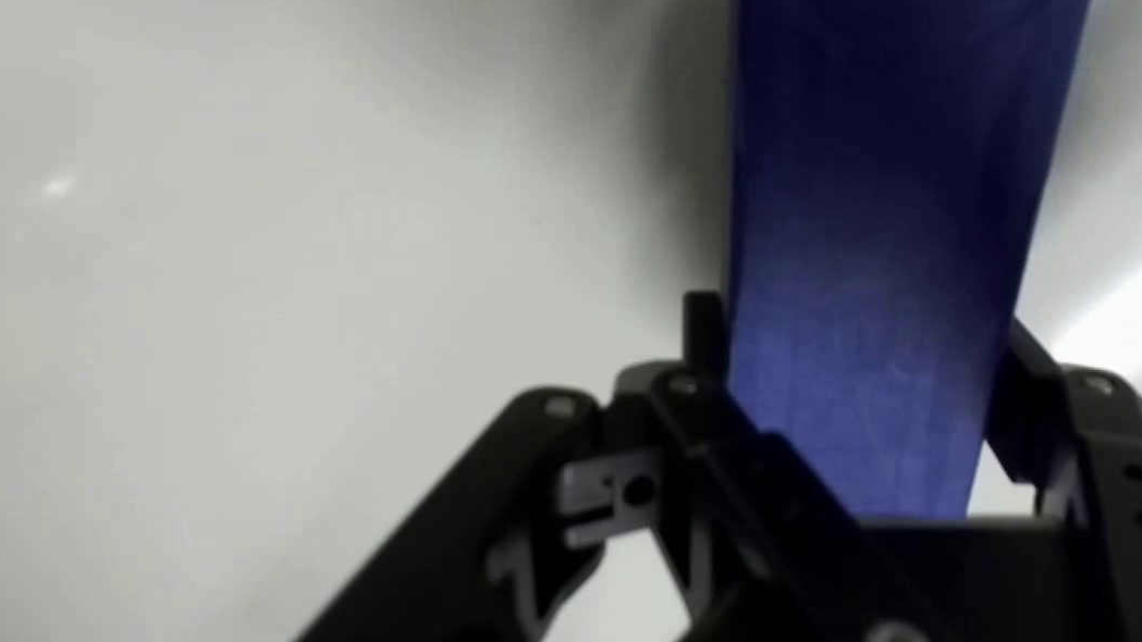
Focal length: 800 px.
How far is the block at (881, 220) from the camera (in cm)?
13.1
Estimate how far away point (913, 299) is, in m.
0.14
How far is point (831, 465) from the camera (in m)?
0.15
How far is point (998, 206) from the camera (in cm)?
12.9
